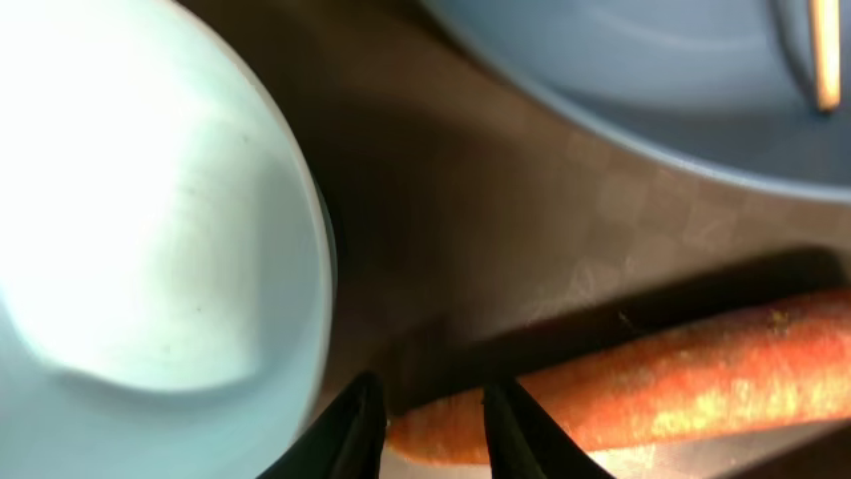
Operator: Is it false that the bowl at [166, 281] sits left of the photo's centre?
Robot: no
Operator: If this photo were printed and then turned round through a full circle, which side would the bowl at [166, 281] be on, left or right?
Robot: left
